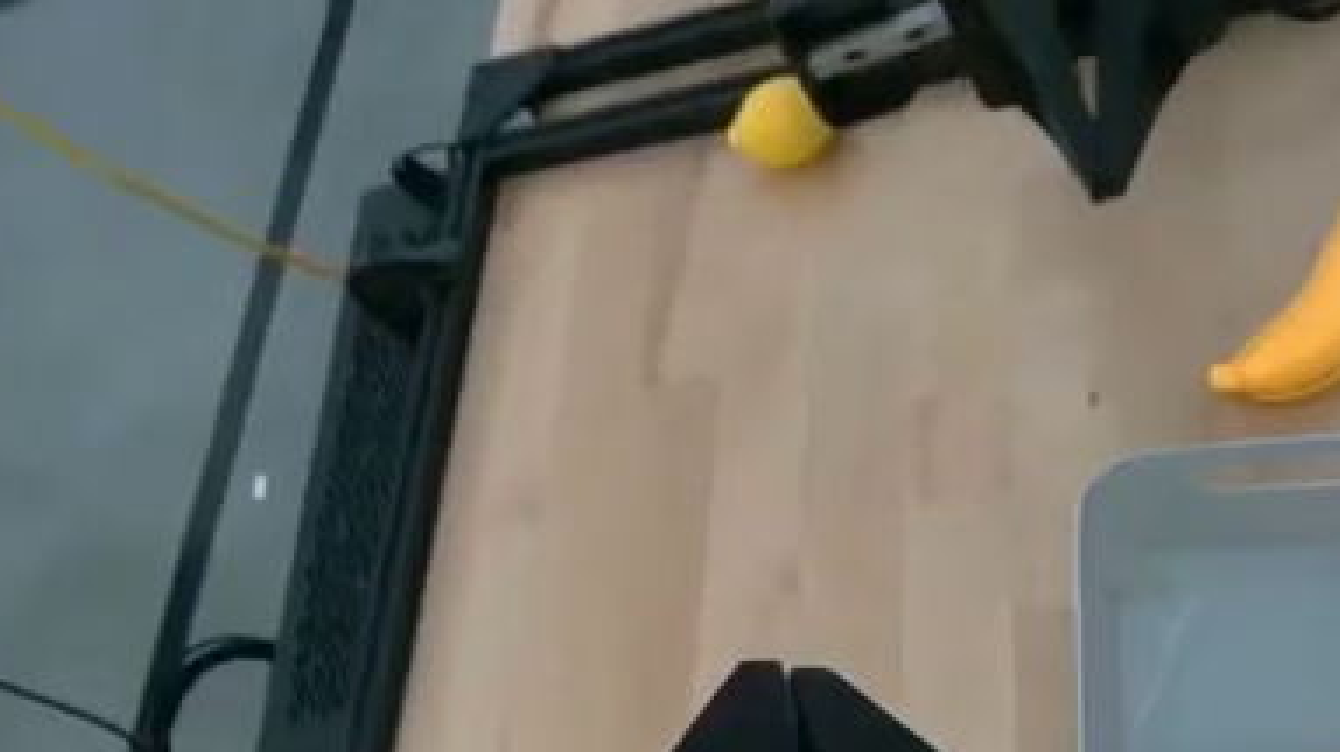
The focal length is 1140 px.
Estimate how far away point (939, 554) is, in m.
0.49
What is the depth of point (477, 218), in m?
0.68
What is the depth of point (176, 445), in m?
2.19
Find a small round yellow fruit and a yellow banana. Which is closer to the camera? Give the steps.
Small round yellow fruit: at (774, 131), depth ≈ 58.7 cm
Yellow banana: at (1320, 337), depth ≈ 43.4 cm
Depths: 43.4 < 58.7
Closer to the camera: yellow banana
